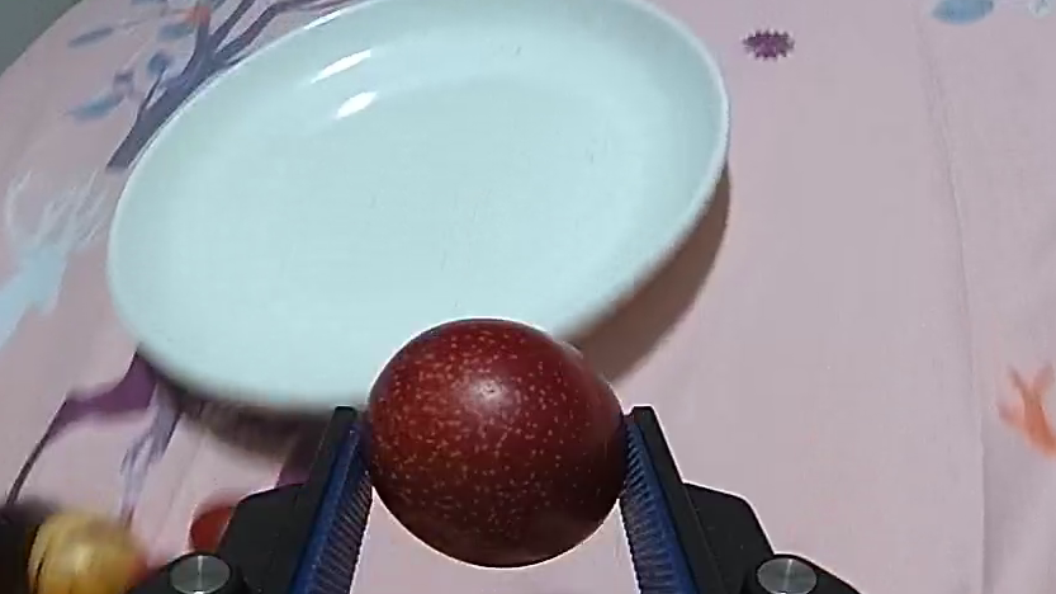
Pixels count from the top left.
**Question:** Measure the width of the speckled dark red fruit near 493,441 from the image. Answer in a sentence.
**Answer:** I'd say 3.6 centimeters.

**Question:** how far apart the speckled dark red fruit near 493,441 and the plate near 417,142
Tell me briefly.
**Answer:** ~26.3 centimeters

**Question:** Figure out whether the plate near 417,142 or the speckled dark red fruit near 493,441 is nearer the camera. Answer in a sentence.
**Answer:** The speckled dark red fruit is nearer the lens.

